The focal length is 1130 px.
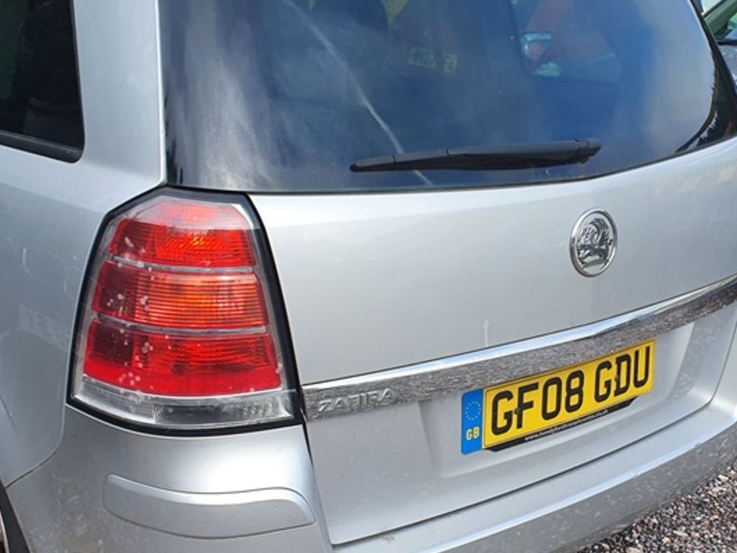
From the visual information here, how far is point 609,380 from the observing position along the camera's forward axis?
2385 mm

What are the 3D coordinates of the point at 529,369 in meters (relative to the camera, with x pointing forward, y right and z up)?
(2.20, 0.31, -0.18)

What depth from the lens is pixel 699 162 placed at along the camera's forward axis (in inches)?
98.3

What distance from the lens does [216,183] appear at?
1.89 meters

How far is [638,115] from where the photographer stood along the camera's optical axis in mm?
2442

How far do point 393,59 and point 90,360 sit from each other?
76cm

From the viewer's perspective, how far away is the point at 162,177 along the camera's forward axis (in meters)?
1.90

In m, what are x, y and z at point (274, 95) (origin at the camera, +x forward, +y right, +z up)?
(1.94, -0.16, 0.31)

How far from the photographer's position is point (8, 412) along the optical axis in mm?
2143

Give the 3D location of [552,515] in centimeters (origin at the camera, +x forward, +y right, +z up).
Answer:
(229, 37, -49)

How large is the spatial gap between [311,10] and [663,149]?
0.88m

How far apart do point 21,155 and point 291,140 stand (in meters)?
0.59

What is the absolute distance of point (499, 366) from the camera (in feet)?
7.05

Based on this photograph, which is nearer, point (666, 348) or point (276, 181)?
point (276, 181)

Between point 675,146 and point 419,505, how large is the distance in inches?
39.0

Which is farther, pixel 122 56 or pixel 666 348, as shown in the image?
pixel 666 348

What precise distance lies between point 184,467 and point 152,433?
8 centimetres

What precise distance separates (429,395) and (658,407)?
72 cm

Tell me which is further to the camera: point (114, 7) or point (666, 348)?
point (666, 348)

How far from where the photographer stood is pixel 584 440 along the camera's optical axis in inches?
93.6

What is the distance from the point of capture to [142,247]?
1.88 metres
